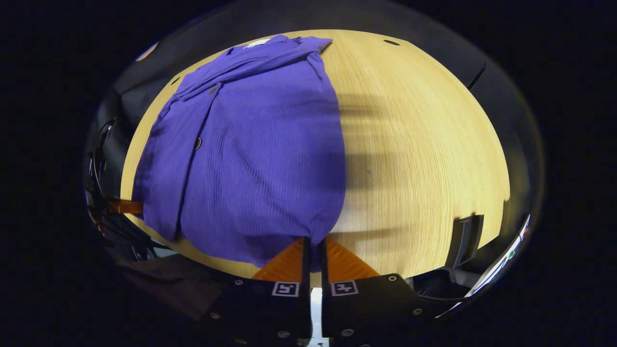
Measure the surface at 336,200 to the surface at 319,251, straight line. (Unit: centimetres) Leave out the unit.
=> 5.4
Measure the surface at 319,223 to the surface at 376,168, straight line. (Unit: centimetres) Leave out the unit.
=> 7.9
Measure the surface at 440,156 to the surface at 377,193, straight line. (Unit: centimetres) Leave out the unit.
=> 10.3
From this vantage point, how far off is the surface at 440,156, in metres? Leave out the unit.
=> 0.135
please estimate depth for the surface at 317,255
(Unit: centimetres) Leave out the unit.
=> 12.4
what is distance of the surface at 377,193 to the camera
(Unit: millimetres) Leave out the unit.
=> 136
